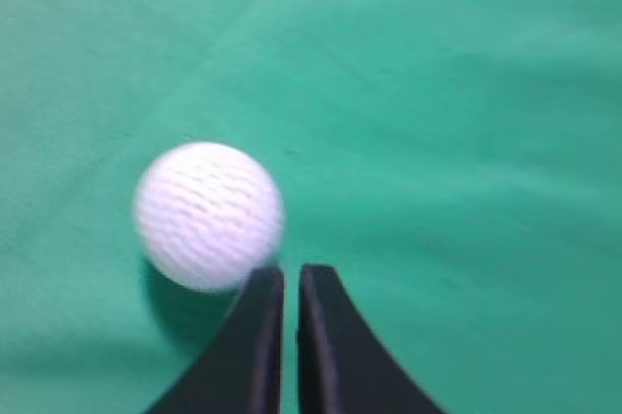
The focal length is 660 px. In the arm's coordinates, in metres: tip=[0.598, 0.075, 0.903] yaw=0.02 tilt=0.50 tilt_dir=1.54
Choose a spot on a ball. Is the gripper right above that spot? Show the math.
Ball: at (211, 215)
Where the gripper would land: (285, 281)
Gap right in the picture ≈ -0.020 m
Gap up in the picture ≈ 0.020 m
Picture right, in the arm's axes = (cos(yaw), sin(yaw)) = (cos(0.02), sin(0.02)) = (1.000, 0.020)
Picture up, in the arm's axes = (-sin(yaw), cos(yaw)) = (-0.020, 1.000)
Move = gap right × picture right + gap up × picture up = -0.020 × (1.000, 0.020) + 0.020 × (-0.020, 1.000) = (-0.020, 0.020) m
Goal = tip + move = (0.598, 0.075) + (-0.020, 0.020) = (0.578, 0.095) m
Length of the move = √((-0.020)² + 0.020²) = 0.028 m
Lined up (within 0.02 m)? 0.028 ≥ 0.02, so no
